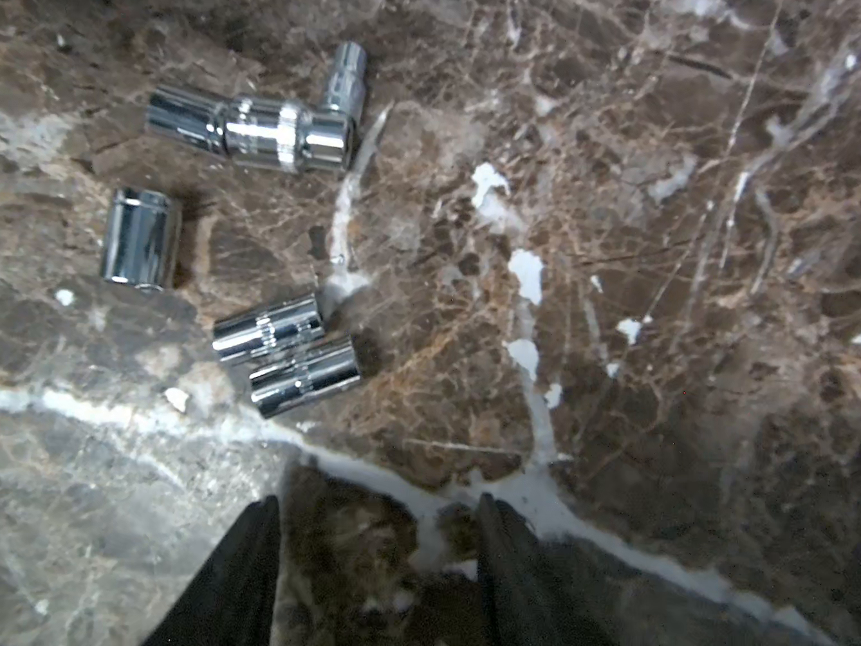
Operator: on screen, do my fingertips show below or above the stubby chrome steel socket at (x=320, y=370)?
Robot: Below
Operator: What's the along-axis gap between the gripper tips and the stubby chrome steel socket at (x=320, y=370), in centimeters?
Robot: 1.7cm
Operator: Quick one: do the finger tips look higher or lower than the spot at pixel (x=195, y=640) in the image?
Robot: Higher
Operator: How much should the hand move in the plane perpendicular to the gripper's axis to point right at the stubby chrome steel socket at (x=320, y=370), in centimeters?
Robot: Left 1.3cm, up 2.4cm
